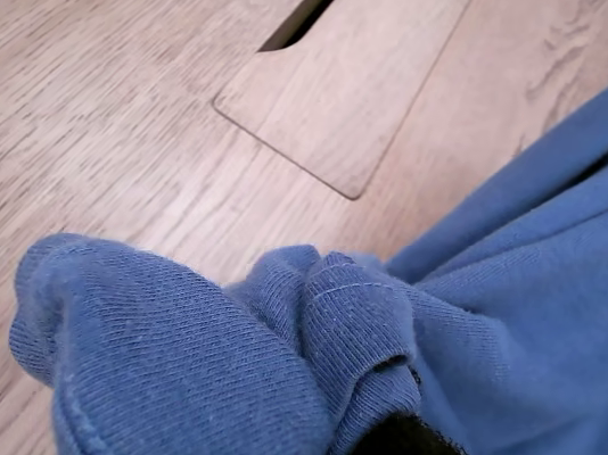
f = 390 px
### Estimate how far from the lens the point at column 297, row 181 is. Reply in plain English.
Approximately 7.5 inches.

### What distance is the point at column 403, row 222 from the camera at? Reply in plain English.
The depth is 7.8 inches.

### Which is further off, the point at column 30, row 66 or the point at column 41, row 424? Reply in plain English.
It's the point at column 30, row 66.

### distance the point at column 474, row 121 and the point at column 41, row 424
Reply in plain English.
That's roughly 10.0 inches.

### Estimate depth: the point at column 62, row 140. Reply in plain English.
It's about 6.6 inches away.

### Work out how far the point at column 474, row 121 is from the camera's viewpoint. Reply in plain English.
Somewhere near 9.3 inches.

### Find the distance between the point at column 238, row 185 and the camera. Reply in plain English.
I'd estimate 7.2 inches.

